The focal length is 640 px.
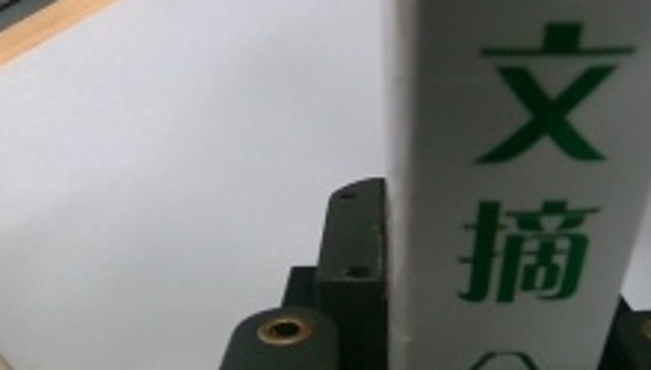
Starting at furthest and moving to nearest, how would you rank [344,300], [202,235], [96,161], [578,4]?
[96,161], [202,235], [344,300], [578,4]

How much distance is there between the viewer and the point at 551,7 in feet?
0.149

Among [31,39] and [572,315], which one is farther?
[31,39]

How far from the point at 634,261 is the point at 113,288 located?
10.27 inches

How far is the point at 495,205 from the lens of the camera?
0.055m

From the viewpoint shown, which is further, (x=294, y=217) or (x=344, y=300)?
(x=294, y=217)

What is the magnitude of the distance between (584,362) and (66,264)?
0.992 feet

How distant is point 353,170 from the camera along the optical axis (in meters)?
0.365

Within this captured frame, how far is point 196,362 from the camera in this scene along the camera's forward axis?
287 millimetres

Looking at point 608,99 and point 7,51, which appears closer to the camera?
point 608,99

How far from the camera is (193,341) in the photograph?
294 mm

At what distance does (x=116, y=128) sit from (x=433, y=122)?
0.364 meters

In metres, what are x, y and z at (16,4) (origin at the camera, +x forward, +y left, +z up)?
(1.708, 0.750, 0.437)

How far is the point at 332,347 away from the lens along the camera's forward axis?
0.241ft

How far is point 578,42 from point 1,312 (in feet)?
1.044

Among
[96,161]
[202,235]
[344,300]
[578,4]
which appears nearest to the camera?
[578,4]

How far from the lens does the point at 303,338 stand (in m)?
0.075

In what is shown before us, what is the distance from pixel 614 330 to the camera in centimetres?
7.4

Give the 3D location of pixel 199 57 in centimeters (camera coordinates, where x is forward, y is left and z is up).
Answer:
(43.7, 8.0, 8.2)

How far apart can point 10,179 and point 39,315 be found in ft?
0.310

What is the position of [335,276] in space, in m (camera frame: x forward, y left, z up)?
(0.083, -0.002, -0.012)

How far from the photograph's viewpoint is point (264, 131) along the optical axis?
1.274 ft
